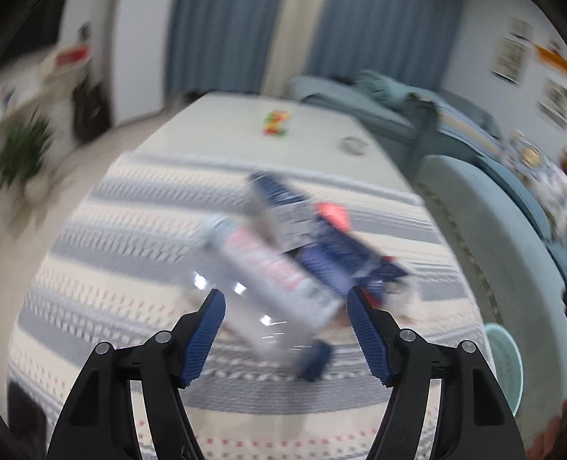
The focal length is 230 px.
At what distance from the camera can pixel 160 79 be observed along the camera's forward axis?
4.318 feet

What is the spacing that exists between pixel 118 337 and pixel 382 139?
135.0 centimetres

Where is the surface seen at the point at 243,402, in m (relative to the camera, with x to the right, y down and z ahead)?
(-0.037, 0.155, 0.158)

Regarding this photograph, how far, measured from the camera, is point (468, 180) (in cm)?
73.2

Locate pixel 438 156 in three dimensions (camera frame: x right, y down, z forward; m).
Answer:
(0.791, -0.385, 0.917)

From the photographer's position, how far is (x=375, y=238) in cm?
34.5

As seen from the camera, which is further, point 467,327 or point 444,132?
point 444,132

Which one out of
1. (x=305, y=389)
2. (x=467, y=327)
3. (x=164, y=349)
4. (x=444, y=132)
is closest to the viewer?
(x=164, y=349)

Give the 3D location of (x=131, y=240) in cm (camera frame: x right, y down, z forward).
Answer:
(-20.6, 1.3, 25.6)

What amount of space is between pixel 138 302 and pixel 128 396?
7.29 inches

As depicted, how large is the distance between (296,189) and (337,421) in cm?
36.1

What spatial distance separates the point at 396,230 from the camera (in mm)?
373

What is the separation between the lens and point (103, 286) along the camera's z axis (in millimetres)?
200

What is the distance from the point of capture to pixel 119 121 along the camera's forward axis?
1.316m

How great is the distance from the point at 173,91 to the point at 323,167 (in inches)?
78.34

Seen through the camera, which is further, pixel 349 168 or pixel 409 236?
pixel 349 168

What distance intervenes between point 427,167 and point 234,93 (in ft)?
5.620

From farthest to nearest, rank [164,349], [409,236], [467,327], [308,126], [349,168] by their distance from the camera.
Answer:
[308,126] > [349,168] > [409,236] > [467,327] > [164,349]

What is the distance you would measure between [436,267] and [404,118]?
123.5cm

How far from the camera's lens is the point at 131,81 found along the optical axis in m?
1.158

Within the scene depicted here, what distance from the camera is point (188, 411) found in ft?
0.459

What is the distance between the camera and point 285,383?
0.178 m
